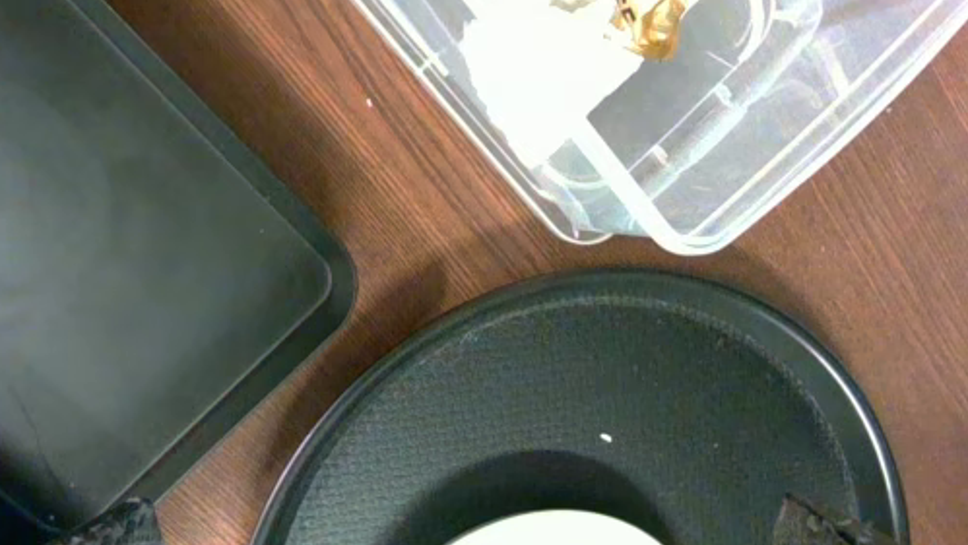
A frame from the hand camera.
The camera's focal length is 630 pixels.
By how much, and which way, is the black tray near <619, 394> off to the side of the gripper? In m, please.
Answer:
0.076 right
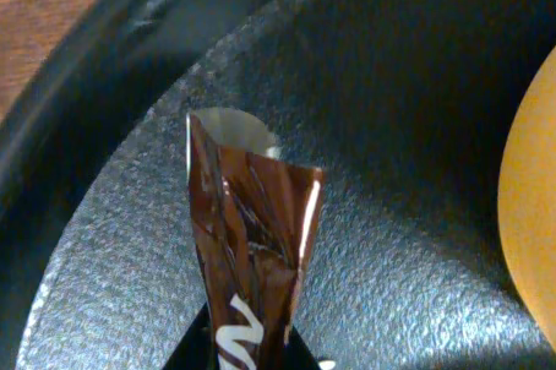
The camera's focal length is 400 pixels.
By how much, and which way, is the black tray near <505, 10> off to the side of the gripper? In m, please.
Answer:
0.055 right
